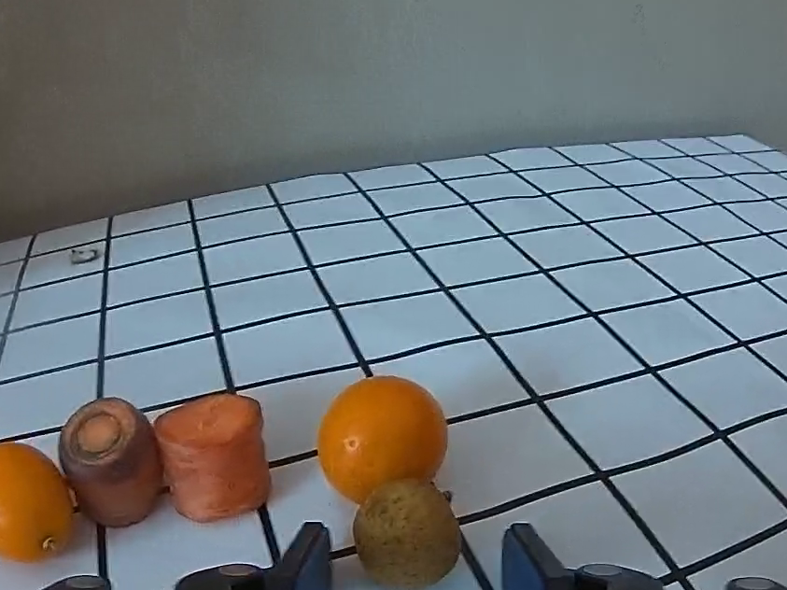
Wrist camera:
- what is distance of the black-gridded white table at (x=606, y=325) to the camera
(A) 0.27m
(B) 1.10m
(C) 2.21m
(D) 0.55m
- (A) 0.27m
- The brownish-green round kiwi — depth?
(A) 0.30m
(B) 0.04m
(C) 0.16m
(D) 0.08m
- (C) 0.16m
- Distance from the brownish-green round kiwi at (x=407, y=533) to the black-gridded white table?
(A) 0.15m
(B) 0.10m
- (A) 0.15m
